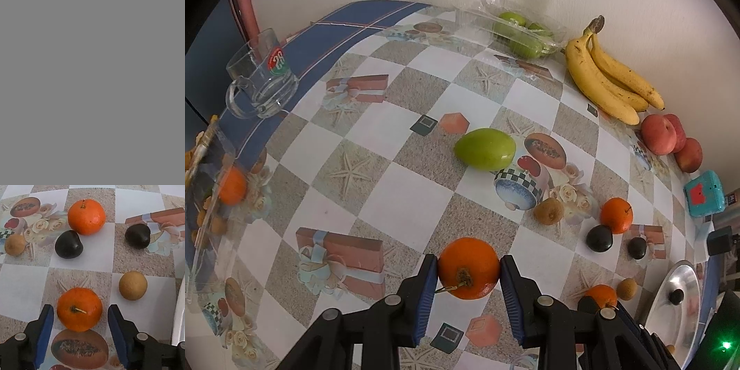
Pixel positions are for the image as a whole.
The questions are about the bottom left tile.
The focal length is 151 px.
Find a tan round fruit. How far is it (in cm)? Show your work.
Pixel: (133, 286)
Edge pixels: (126, 299), (139, 272)
Size in the image = √((139 − 126)² + (299 − 272)²) = 30 px
Physical size ≈ 2.5 cm
Depth = focal length × physical size ÷ size in the image = 151 × 2.5 ÷ 30 = 12.6 cm
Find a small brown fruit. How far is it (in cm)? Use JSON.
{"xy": [15, 244], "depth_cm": 15.8}
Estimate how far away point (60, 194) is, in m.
0.199
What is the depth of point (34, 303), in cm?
14.8
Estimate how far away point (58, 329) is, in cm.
13.5
